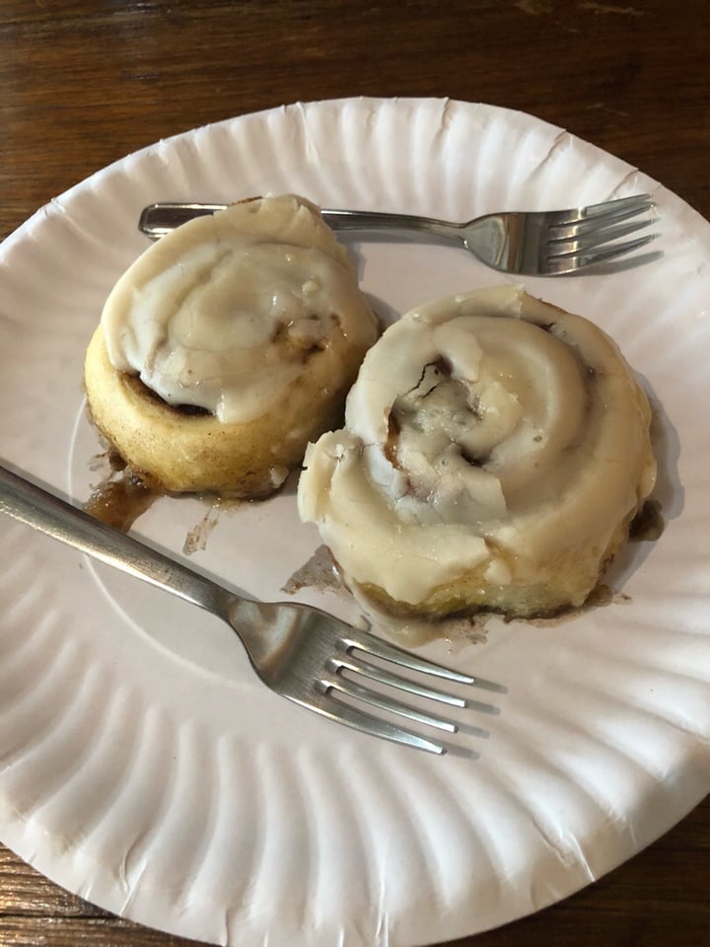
Find the real distance, not the image one, between the metal fork at (x=485, y=234) and the point at (x=574, y=347).
2.9 inches
Find the real distance, not the image one, between the point at (x=608, y=666) and the point at (x=650, y=527).
1.7 inches
Find the real distance, not the image one, between the fork handle at (x=336, y=219) and the frosted cinnamon roll at (x=481, y=461).
5.0 inches
Find the real distance, not the image one, between the fork tines at (x=375, y=686) and the point at (x=150, y=291).
5.3 inches
